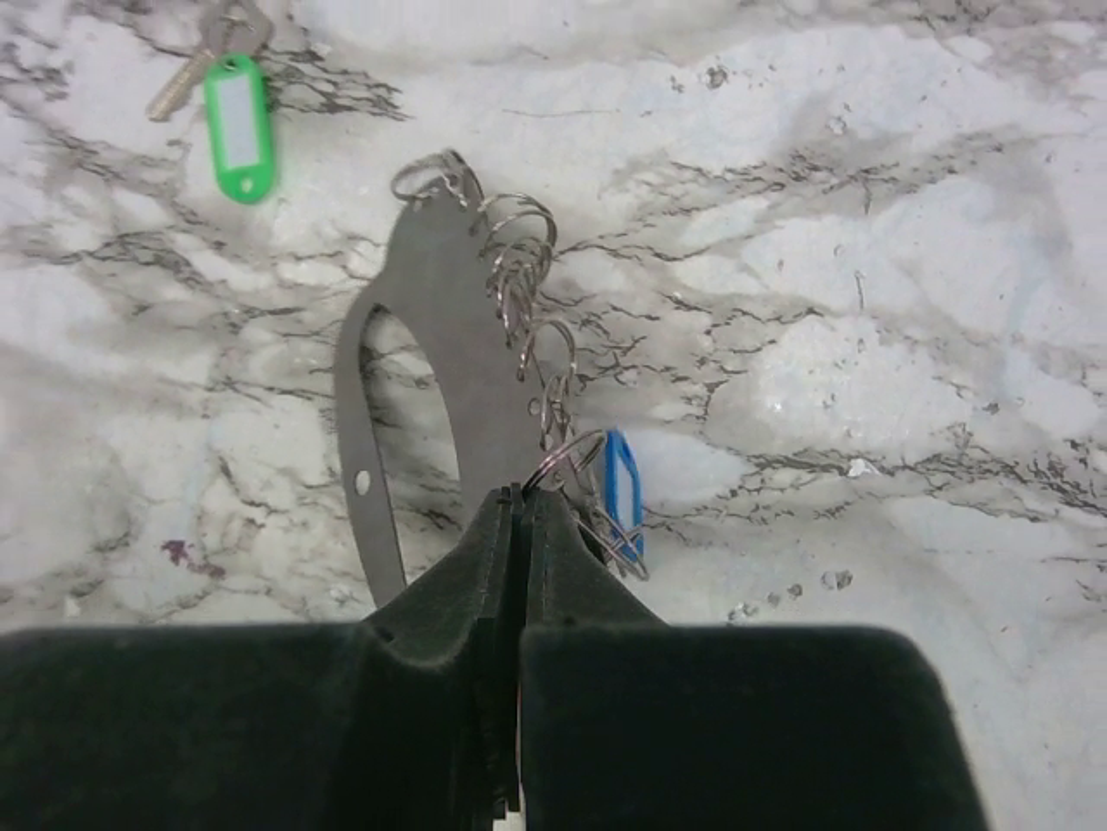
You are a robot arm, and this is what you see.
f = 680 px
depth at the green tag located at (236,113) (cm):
23
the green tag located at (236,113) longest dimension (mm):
49
